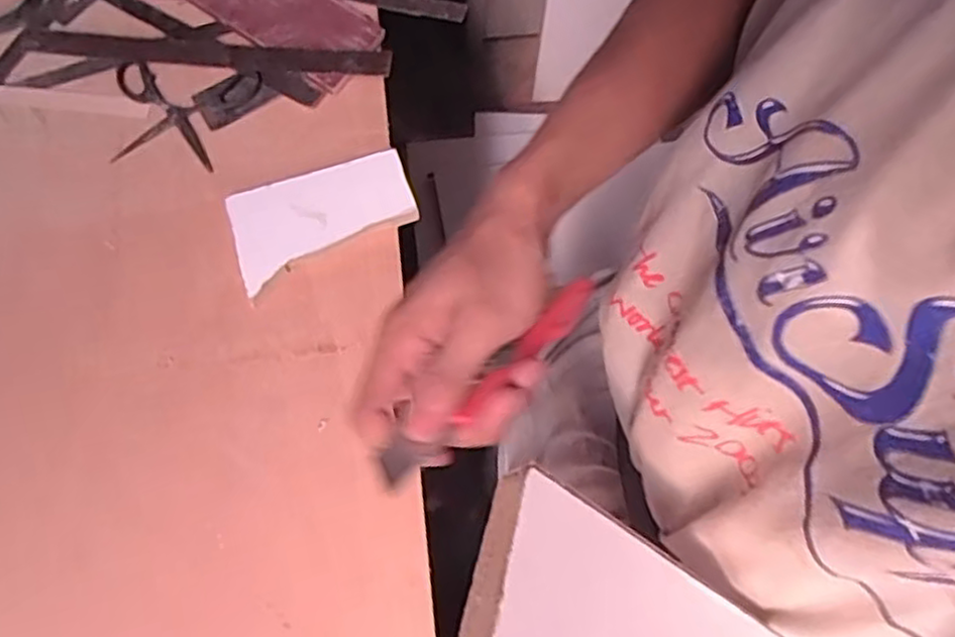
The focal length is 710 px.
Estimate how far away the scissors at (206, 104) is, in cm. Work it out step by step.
Edge pixels: (125, 94), (274, 94)
Real span parallel to the image plane ≈ 13.0 cm
Span in the image = 274 − 125 = 149 px
Depth = focal length × real span / span in the image = 710 × 13.0 / 149 = 61.9 cm
